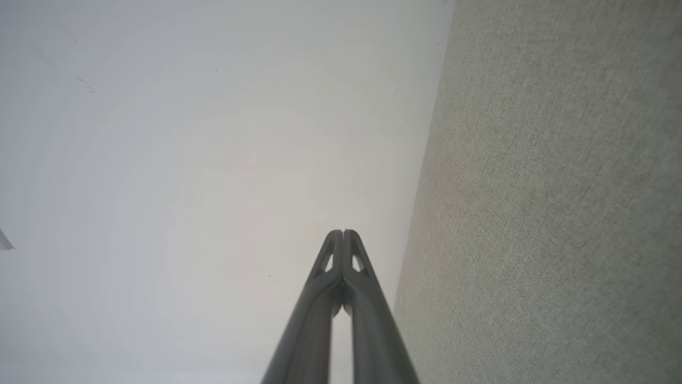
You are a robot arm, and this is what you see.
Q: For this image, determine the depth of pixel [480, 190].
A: 20.3 cm.
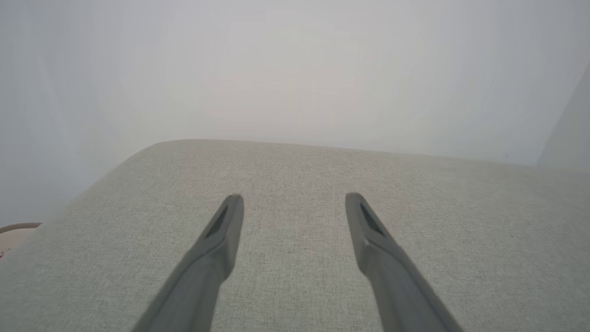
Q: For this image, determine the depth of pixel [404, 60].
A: 62.1 cm.
